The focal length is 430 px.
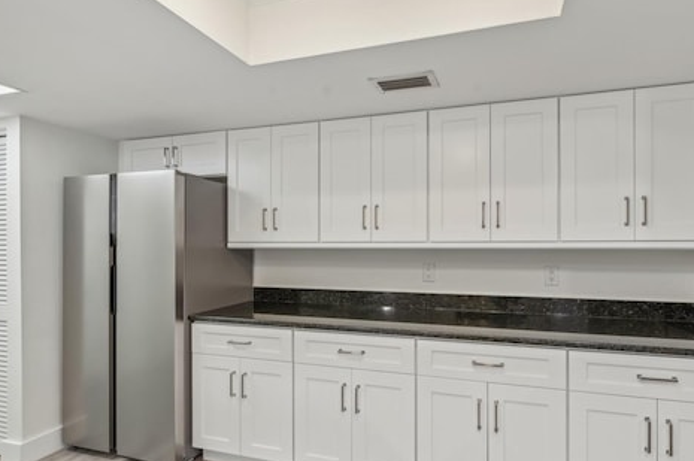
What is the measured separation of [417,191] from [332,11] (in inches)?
44.4

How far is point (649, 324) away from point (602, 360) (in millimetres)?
654

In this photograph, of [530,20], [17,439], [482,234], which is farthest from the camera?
[17,439]

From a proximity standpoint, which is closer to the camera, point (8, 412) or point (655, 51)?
point (655, 51)

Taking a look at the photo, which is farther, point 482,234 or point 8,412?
point 8,412

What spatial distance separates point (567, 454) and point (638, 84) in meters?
1.84

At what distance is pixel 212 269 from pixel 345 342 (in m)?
1.12

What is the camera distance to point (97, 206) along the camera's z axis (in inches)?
115

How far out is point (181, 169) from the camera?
10.6ft

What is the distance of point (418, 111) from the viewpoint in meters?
2.58

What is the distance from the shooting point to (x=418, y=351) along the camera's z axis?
216cm

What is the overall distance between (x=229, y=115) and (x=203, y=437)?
201cm

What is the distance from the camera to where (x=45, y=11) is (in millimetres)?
1596

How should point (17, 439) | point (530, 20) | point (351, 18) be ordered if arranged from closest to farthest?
point (530, 20) → point (351, 18) → point (17, 439)

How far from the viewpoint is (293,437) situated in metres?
2.46

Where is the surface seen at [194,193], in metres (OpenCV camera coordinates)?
(-0.94, -0.23, 2.79)

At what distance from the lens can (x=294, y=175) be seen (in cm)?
290

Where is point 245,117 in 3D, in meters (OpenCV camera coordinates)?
(-0.63, -0.72, 2.80)

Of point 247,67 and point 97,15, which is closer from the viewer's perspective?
point 97,15

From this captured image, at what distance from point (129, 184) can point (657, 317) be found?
327cm

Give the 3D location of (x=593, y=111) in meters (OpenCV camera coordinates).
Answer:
(1.32, -0.64, 2.17)

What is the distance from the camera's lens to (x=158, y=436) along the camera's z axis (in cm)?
267

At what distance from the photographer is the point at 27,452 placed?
284 centimetres
